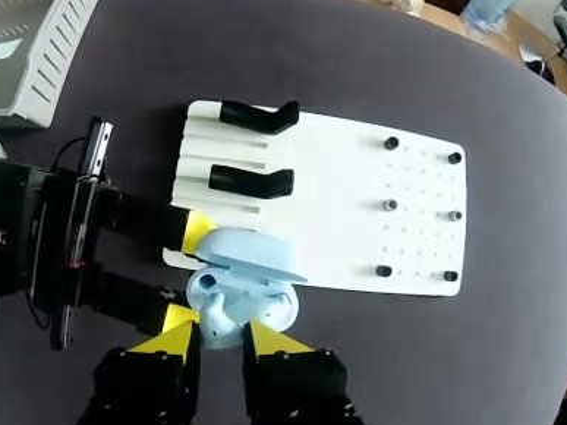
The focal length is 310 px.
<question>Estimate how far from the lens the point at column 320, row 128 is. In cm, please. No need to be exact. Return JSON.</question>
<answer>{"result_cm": 29}</answer>
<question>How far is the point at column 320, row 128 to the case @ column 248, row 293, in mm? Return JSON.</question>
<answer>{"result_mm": 202}</answer>
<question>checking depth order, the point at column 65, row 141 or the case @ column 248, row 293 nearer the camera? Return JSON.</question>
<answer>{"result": "case @ column 248, row 293"}</answer>
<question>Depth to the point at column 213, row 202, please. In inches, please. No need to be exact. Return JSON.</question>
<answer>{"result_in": 11}</answer>
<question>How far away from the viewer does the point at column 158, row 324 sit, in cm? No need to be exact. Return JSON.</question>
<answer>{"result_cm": 13}</answer>
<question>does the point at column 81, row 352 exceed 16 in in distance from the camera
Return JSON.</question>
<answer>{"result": false}</answer>
